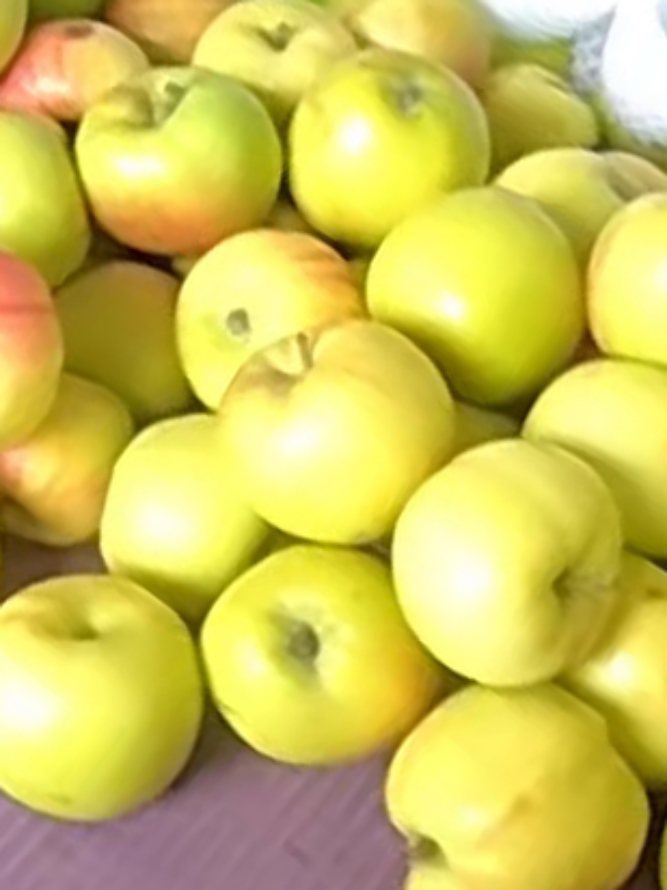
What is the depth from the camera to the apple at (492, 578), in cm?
40.8
